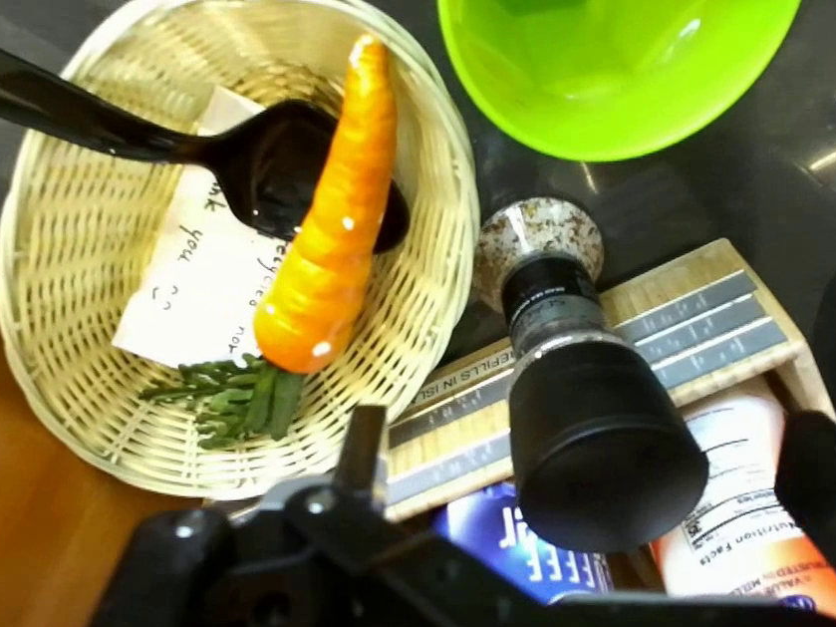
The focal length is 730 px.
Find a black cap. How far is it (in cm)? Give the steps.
Pixel: (600, 449)
Edges: (539, 357), (647, 542)
Size in pixels = sqrt((647 - 539)^2 + (542 - 357)^2) = 214 px
Actual size ≈ 6.8 cm
Distance from the camera = focal length * actual size / size in pixels = 730 * 6.8 / 214 = 23.2 cm
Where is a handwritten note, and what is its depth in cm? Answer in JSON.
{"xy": [183, 290], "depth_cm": 32.3}
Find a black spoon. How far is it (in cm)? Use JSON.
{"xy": [102, 120], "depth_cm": 23.3}
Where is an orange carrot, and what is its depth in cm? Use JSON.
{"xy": [328, 250], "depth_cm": 26.5}
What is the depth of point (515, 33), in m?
0.25
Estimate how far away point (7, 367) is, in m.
0.31
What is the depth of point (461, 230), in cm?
27.2
